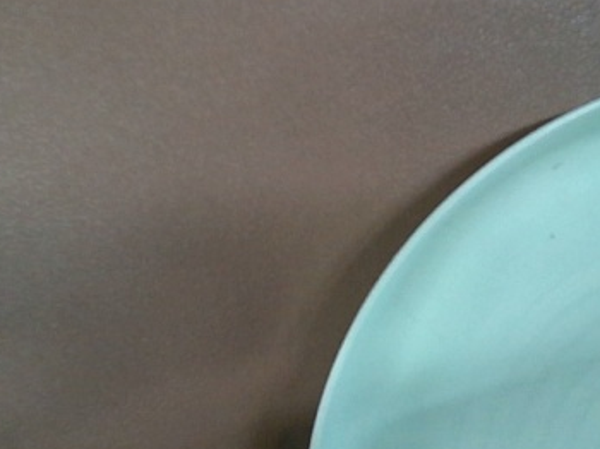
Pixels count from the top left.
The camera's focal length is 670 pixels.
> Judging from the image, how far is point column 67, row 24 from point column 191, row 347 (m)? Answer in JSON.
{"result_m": 0.072}
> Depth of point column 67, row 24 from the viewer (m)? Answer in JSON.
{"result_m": 0.144}
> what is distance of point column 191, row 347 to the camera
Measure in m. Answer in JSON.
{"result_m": 0.153}
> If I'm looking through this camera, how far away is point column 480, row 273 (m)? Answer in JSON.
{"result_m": 0.139}
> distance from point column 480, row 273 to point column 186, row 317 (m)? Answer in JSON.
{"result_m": 0.066}
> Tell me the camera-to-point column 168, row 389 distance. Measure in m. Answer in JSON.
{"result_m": 0.154}
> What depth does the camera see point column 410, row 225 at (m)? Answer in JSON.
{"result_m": 0.147}
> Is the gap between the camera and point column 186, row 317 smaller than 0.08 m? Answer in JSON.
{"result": false}
